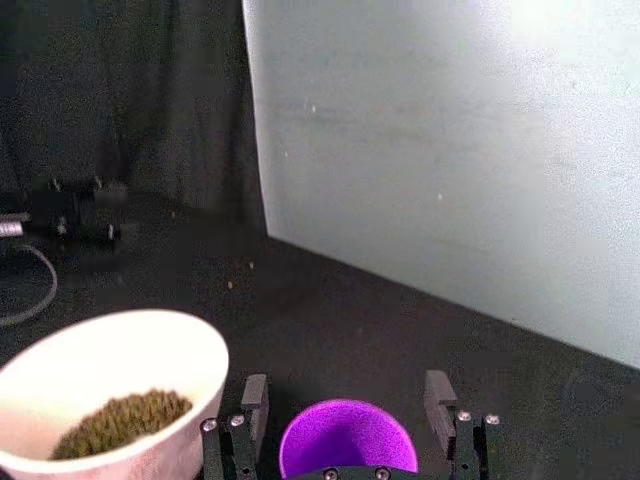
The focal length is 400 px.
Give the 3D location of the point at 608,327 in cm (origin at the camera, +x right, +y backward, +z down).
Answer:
(46.8, -63.1, 14.1)

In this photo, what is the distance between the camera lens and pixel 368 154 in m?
0.822

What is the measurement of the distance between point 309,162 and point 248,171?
0.146 meters

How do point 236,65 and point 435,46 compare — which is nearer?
point 435,46

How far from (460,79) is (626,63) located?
22.6 centimetres

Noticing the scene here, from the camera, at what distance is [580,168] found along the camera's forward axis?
1.950 feet

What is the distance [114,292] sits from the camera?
477mm

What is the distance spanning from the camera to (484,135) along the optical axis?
668 mm

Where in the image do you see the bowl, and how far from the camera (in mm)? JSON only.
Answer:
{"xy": [121, 350], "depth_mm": 291}

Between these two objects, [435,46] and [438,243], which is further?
[438,243]

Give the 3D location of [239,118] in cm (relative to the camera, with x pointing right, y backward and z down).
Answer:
(-18.4, -90.9, -28.2)

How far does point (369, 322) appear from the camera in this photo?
42.9 cm

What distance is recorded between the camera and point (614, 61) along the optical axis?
0.536 m

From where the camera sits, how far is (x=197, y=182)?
38.16 inches

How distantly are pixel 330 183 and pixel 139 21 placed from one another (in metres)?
0.521

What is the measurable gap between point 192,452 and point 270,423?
94 millimetres

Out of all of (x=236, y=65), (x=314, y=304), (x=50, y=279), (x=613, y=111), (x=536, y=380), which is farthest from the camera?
(x=236, y=65)

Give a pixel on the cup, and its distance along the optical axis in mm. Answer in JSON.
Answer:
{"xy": [348, 443], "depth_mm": 230}

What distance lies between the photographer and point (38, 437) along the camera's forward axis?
0.781 ft
